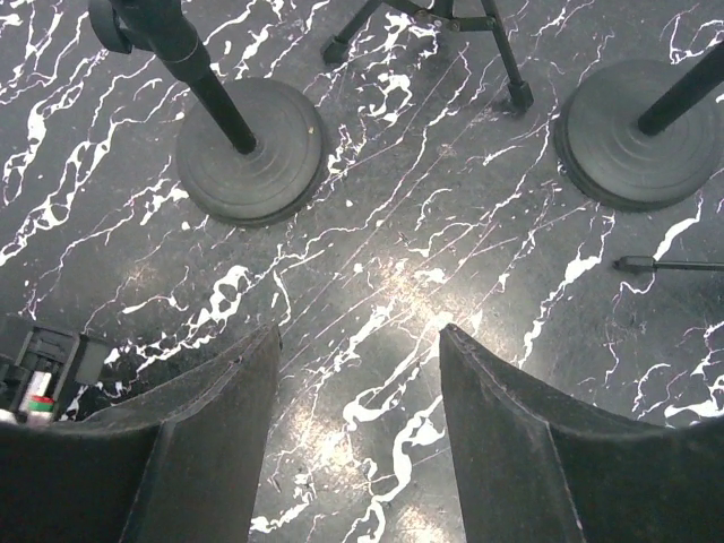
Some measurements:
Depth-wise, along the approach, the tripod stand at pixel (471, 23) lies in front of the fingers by 24.5 cm.
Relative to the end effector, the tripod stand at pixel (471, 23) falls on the right.
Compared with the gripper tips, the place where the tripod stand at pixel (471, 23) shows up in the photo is higher.
